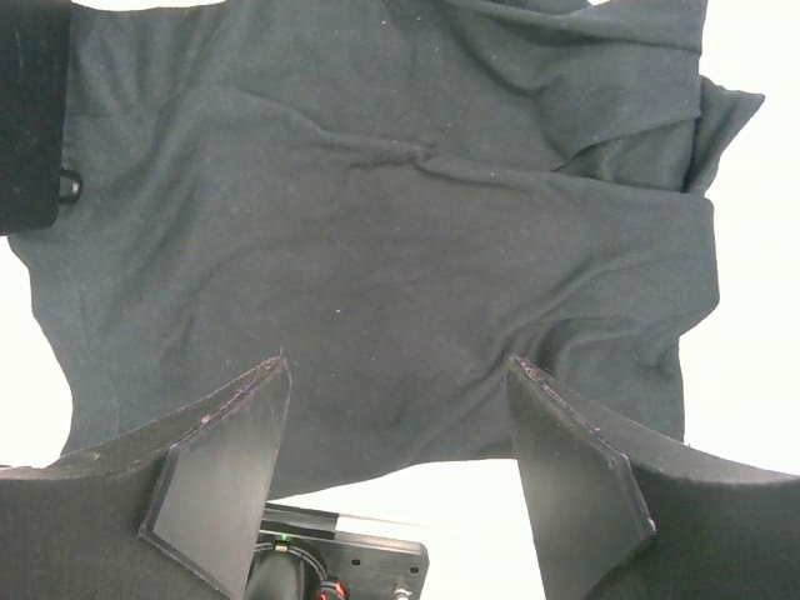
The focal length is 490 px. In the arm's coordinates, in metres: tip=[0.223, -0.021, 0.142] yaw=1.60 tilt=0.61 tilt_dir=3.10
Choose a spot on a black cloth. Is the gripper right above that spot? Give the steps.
Black cloth: at (395, 194)
Going straight down, the gripper lands at: (388, 283)
Offset right in the picture ~ 0.004 m
Offset up in the picture ~ 0.046 m
Picture right, in the arm's axes = (cos(yaw), sin(yaw)) = (cos(1.60), sin(1.60)) = (-0.029, 1.000)
Picture up, in the arm's axes = (-sin(yaw), cos(yaw)) = (-1.000, -0.029)
Move = offset right * picture right + offset up * picture up = 0.004 * (-0.029, 1.000) + 0.046 * (-1.000, -0.029) = (-0.046, 0.003) m
Goal = tip + move = (0.223, -0.021) + (-0.046, 0.003) = (0.177, -0.018) m
Length of the move = sqrt((-0.046)**2 + 0.003**2) = 0.046 m
Lined up (within 0.02 m)? 0.046 >= 0.02, so no
